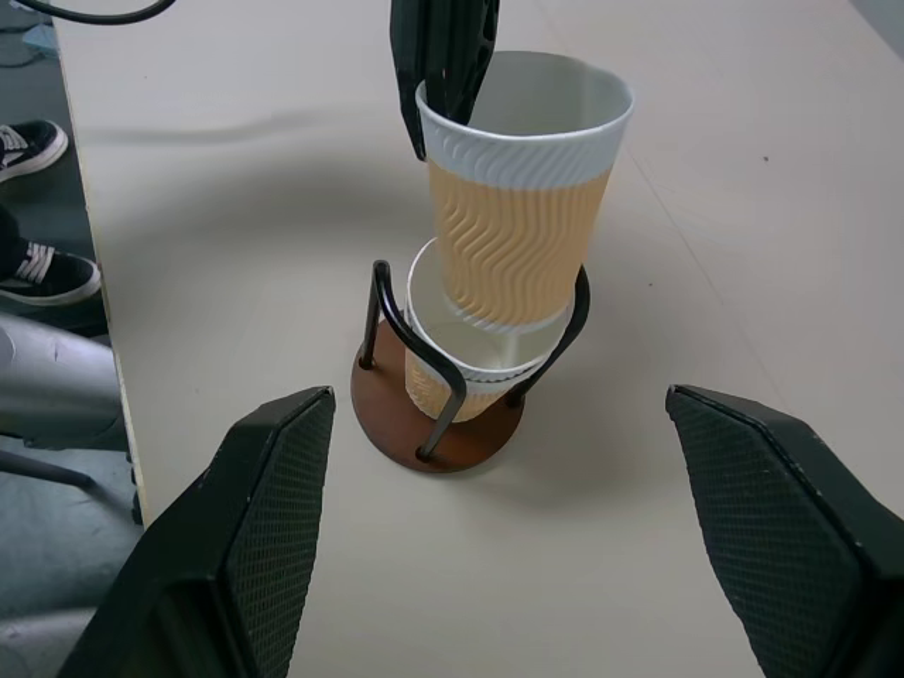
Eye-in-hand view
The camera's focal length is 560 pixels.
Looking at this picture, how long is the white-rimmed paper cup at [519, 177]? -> About 9.9 centimeters.
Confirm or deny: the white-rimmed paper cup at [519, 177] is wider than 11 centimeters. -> No.
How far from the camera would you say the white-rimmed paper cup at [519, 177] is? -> About 16.4 centimeters.
